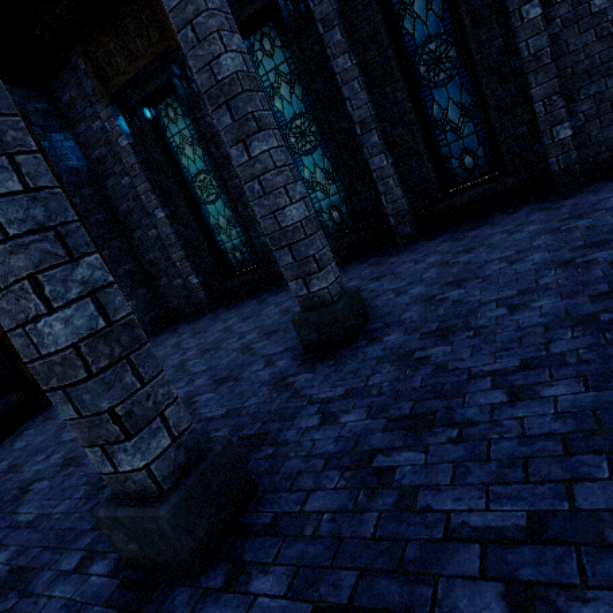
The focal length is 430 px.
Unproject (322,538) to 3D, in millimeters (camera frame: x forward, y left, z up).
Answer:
(2392, -90, -1310)

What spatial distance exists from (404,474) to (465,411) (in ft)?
2.22

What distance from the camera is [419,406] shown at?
3251 millimetres

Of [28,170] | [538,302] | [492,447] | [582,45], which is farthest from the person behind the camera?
[582,45]

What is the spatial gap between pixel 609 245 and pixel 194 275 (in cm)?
960

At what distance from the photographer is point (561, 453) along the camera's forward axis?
2276mm

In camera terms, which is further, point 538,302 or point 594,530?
point 538,302

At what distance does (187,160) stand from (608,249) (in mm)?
9572

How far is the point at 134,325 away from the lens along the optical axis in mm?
2619

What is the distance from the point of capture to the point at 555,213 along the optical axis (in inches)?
264

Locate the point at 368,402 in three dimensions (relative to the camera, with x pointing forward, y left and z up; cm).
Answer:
(363, -52, -81)

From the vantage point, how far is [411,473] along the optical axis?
8.51 ft

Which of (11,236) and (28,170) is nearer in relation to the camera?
(11,236)

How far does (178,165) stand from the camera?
11286 mm

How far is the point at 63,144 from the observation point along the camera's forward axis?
1145cm

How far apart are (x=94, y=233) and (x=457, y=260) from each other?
9457 millimetres

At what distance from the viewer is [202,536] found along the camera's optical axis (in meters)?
2.52

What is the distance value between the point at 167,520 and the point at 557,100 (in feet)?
27.7

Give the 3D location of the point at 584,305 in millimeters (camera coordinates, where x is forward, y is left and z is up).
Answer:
(3672, -2337, 6)

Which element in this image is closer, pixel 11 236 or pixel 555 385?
pixel 11 236

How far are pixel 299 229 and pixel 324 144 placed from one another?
18.1 feet

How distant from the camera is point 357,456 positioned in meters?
2.98

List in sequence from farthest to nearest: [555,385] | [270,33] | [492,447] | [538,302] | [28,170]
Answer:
[270,33], [538,302], [555,385], [492,447], [28,170]
